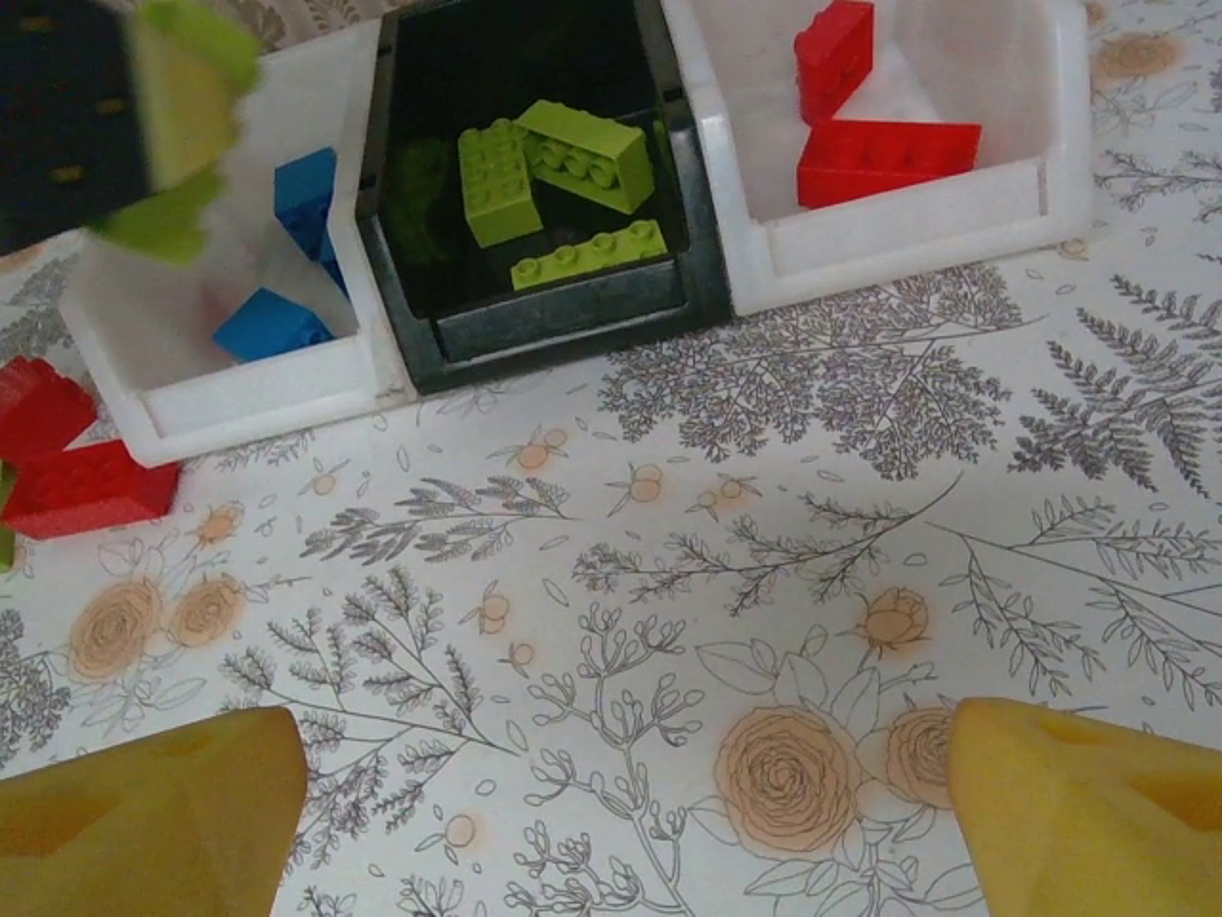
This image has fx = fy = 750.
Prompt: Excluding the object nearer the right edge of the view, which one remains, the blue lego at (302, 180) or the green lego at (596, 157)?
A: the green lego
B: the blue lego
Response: B

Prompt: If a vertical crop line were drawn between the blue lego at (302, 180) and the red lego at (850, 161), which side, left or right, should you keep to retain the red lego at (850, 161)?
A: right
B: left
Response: A

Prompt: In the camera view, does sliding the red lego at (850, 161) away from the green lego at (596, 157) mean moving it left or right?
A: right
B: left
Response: A

